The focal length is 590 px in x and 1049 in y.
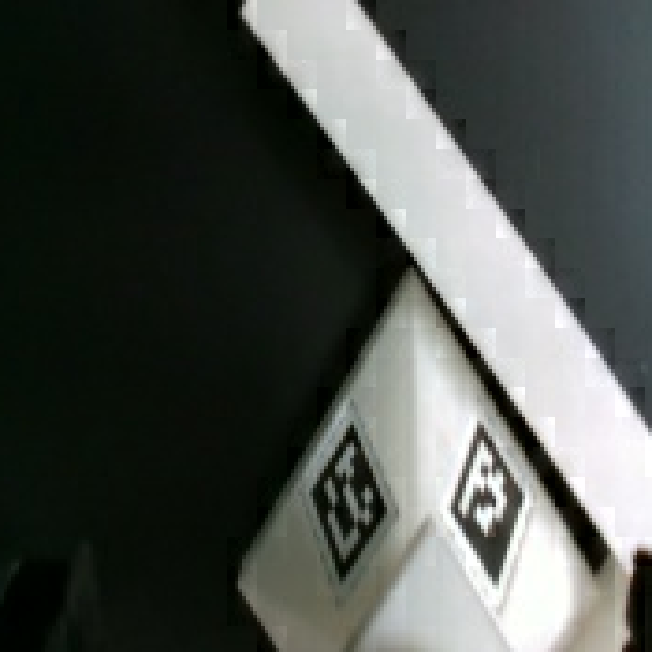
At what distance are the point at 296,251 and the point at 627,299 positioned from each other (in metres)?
0.107

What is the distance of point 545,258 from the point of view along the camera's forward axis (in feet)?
0.624

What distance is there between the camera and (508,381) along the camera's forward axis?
0.549ft

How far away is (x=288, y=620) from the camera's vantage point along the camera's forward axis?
202 millimetres

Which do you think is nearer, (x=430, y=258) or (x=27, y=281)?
(x=430, y=258)

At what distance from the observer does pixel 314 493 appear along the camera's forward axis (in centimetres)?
19.7

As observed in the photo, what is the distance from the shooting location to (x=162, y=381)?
0.676ft

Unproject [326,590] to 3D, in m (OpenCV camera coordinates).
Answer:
(0.000, 0.048, 0.192)

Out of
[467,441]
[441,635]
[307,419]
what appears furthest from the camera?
[307,419]

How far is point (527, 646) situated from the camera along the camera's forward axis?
185mm

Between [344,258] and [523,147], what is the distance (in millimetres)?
60

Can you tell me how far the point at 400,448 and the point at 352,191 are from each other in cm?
4.9

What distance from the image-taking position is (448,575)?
14.1 centimetres

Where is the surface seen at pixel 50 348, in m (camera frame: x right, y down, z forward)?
(-0.097, 0.004, 0.207)

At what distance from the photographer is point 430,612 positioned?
0.143 m

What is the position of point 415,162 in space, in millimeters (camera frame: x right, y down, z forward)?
(24, -25, 158)

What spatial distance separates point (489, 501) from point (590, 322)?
4.8 cm

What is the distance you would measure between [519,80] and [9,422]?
188mm

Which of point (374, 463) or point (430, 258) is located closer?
point (430, 258)

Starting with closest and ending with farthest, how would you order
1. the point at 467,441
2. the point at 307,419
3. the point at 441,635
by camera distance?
the point at 441,635
the point at 467,441
the point at 307,419

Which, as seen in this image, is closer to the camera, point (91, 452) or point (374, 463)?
point (374, 463)

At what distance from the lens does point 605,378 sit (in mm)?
168

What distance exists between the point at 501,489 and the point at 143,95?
5.31 inches
